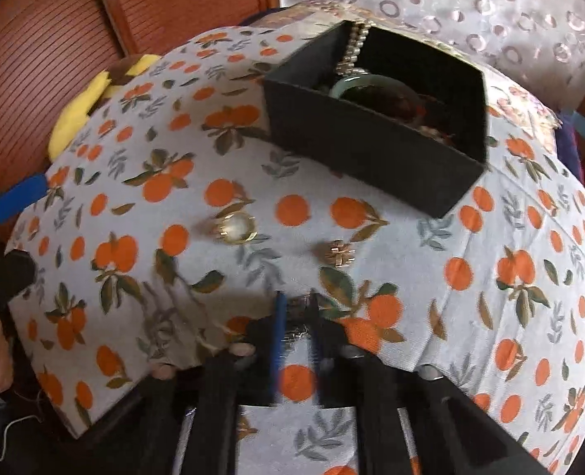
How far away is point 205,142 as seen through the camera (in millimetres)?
179

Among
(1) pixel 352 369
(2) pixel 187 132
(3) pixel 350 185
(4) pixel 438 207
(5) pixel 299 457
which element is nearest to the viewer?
(1) pixel 352 369

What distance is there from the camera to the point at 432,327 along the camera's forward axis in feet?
0.393

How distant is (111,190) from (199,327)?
0.458 ft

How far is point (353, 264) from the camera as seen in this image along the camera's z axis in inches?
5.40

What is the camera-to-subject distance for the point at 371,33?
0.156 meters

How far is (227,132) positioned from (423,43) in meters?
0.178

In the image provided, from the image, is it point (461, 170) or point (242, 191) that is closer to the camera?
point (461, 170)

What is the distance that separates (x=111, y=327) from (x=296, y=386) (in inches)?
4.84

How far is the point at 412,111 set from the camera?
0.492 ft

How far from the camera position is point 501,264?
129mm

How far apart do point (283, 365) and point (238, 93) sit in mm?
217

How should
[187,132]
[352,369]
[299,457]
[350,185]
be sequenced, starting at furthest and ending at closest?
[187,132] → [350,185] → [299,457] → [352,369]

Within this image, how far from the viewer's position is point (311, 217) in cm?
14.9

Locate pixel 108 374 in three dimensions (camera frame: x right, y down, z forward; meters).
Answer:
(-0.122, 0.090, 0.116)

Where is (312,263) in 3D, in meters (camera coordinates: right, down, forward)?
(0.011, 0.014, 0.139)

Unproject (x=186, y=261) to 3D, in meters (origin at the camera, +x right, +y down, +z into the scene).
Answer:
(-0.064, 0.014, 0.143)

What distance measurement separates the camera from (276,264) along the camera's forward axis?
0.140 metres

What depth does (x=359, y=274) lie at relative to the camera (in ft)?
0.442

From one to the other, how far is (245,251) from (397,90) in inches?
6.38

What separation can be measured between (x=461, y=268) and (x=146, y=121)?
288 millimetres

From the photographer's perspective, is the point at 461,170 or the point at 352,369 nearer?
the point at 352,369

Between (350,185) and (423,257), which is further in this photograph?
(350,185)
